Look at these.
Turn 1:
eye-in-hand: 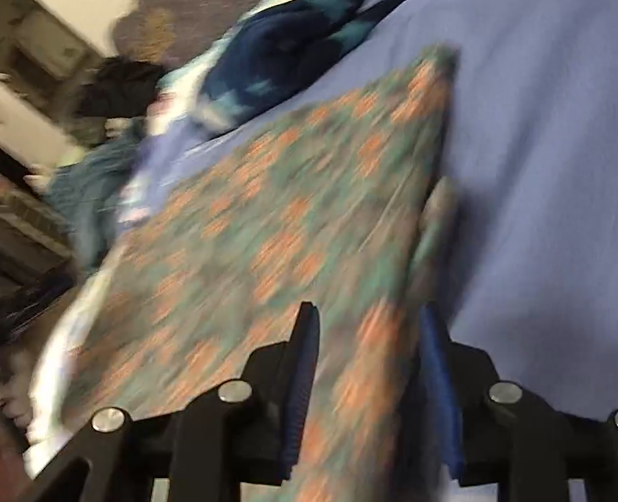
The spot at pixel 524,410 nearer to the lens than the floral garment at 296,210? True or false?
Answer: true
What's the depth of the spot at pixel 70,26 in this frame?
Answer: around 166.9 centimetres
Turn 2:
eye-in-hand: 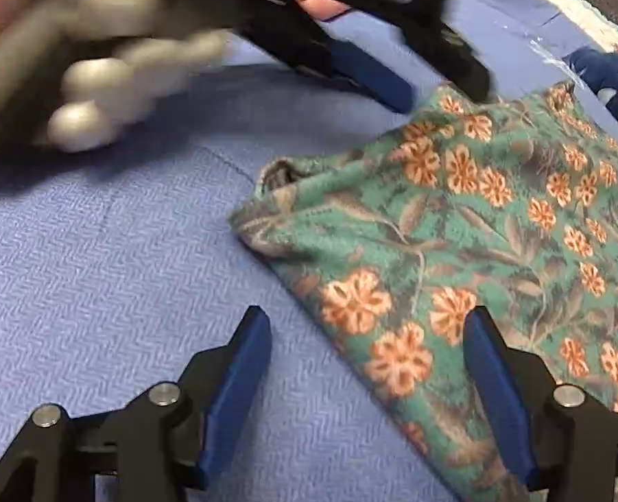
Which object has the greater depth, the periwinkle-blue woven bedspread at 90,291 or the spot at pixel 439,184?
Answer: the spot at pixel 439,184
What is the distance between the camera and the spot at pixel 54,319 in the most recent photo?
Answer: around 10.7 centimetres
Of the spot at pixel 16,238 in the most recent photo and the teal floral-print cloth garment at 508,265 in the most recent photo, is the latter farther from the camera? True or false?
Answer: true
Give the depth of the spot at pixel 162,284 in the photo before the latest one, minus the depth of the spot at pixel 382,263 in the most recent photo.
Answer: 23.9 centimetres
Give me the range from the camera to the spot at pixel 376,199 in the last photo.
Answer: around 14.7 centimetres
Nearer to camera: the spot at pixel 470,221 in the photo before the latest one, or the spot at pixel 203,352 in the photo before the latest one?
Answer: the spot at pixel 470,221 in the photo before the latest one
